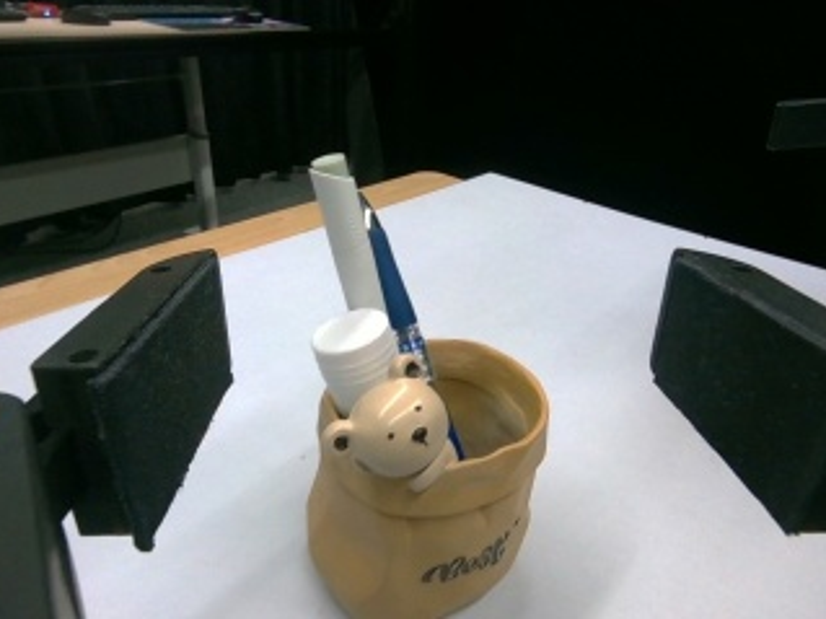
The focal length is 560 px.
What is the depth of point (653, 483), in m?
0.27
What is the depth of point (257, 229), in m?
0.55
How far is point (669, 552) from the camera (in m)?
0.23
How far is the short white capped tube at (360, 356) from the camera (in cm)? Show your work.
Actual size ≈ 2.5 cm
Endpoints: (323, 375), (394, 339)
Size in the image = √((394 - 323)² + (375 - 339)²) = 80 px
Depth = focal length · actual size / size in the image = 560 · 2.5 / 80 = 17.5 cm
